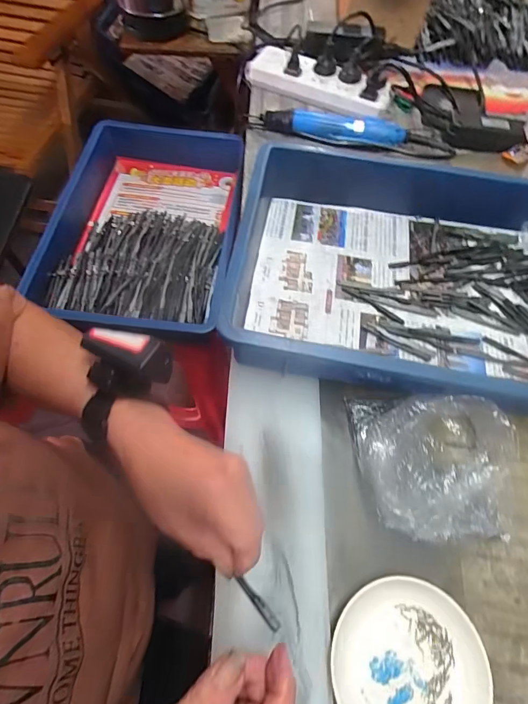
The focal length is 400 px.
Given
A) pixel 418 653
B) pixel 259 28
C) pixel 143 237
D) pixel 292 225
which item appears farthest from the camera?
pixel 259 28

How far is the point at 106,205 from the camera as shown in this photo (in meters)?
0.753

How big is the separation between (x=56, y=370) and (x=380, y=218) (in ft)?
1.404

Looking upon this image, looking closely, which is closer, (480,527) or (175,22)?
(480,527)

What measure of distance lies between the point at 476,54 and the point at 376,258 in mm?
519

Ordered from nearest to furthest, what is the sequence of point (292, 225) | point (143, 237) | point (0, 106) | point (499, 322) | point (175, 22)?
1. point (499, 322)
2. point (292, 225)
3. point (143, 237)
4. point (175, 22)
5. point (0, 106)

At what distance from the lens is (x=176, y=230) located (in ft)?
2.160

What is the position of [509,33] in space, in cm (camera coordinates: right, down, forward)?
(41.8, -54.4, 68.2)

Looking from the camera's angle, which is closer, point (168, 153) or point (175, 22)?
point (168, 153)

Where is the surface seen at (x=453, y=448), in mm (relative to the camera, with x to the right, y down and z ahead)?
(191, 97, 403)

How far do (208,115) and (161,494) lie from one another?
4.760ft

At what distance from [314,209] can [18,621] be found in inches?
19.83

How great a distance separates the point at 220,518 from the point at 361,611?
17.6 cm

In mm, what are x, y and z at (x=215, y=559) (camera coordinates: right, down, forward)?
(-31, 133, 257)

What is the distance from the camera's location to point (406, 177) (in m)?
0.485

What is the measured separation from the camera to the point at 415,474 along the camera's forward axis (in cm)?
38.8

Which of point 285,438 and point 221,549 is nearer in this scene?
point 221,549

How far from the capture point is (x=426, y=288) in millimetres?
475

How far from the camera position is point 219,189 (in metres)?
0.779

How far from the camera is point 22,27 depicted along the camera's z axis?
1189mm

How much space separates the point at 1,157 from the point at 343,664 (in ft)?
4.089

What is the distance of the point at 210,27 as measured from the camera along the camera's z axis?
3.075 ft

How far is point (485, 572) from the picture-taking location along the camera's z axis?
13.76 inches
